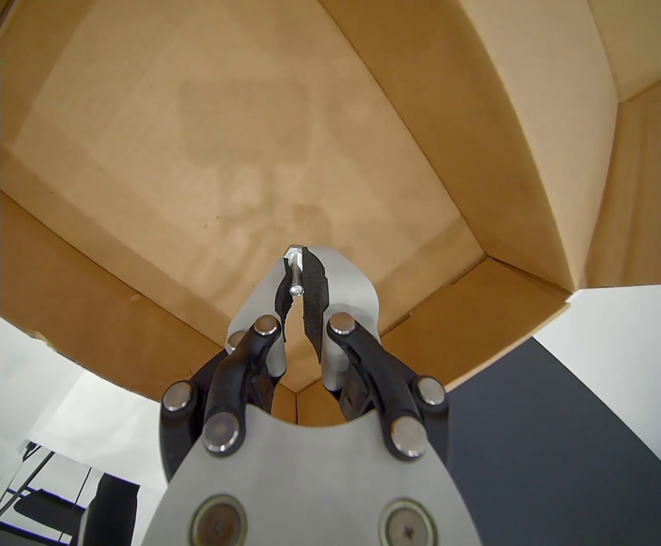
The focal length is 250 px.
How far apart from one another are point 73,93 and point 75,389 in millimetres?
242

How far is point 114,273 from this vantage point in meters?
0.17

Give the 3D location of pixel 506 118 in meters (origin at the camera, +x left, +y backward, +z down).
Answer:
(-0.072, -0.090, -0.055)

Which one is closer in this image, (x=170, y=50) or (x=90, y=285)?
(x=170, y=50)

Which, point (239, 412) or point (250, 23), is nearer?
point (239, 412)

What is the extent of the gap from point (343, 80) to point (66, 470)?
2.33 meters

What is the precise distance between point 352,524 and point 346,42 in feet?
0.60

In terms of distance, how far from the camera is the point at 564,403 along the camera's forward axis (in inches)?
20.39

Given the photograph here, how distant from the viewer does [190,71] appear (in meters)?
0.12

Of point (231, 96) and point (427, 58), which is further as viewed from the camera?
point (231, 96)

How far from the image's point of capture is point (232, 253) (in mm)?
170

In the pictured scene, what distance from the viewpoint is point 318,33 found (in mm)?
122

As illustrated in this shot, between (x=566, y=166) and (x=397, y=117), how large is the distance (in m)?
0.09

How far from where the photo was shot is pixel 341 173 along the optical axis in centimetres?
15.3

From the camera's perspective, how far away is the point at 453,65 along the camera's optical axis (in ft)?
0.29

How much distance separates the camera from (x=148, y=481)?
0.29m

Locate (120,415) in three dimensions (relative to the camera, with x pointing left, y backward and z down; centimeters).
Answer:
(19.3, -23.5, 15.0)

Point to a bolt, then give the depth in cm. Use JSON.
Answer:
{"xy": [295, 274], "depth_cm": 12.5}
